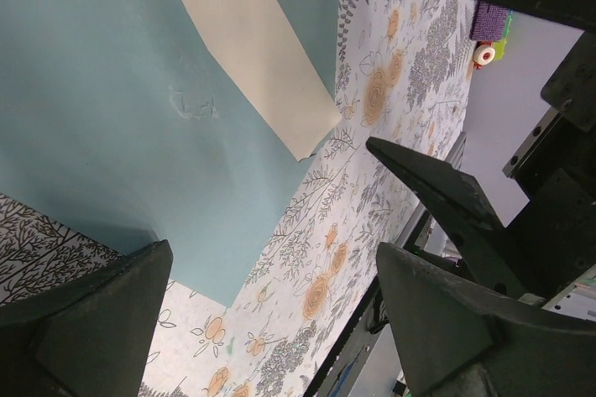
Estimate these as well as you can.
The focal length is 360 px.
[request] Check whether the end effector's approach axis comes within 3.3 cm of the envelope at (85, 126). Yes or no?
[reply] no
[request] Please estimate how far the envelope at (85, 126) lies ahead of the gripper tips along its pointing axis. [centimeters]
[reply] 1.0 cm
